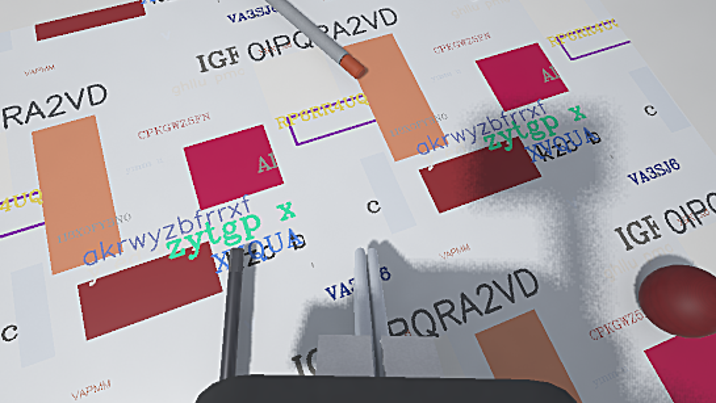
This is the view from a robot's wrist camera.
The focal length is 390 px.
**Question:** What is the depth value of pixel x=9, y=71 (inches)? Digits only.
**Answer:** 7.4

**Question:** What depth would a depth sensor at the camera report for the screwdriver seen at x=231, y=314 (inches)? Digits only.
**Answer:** 5.7

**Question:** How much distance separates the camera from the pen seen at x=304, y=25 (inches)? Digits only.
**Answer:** 8.0

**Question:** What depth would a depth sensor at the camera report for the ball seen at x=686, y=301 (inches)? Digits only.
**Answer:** 5.8

